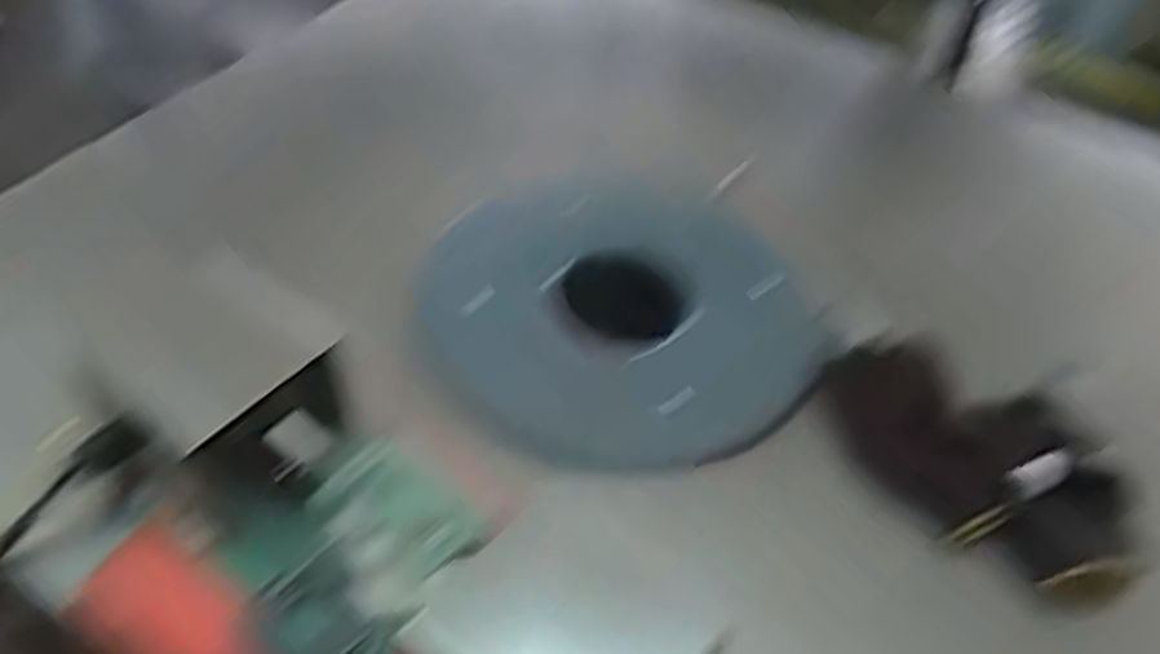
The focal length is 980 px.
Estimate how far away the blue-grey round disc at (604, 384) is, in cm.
76.3
